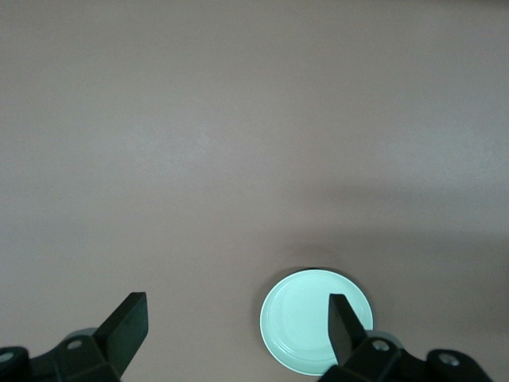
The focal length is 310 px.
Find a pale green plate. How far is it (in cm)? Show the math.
Position in the image: (294, 316)
Edge pixels: (274, 357), (350, 281)
Span in pixels = sqrt((350 - 274)^2 + (357 - 281)^2) = 107 px
True span: about 18.7 cm
Distance from the camera = focal length * true span / span in pixels = 310 * 18.7 / 107 = 54.2 cm
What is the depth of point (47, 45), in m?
0.521
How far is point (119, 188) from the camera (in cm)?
53.8
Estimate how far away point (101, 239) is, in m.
0.548
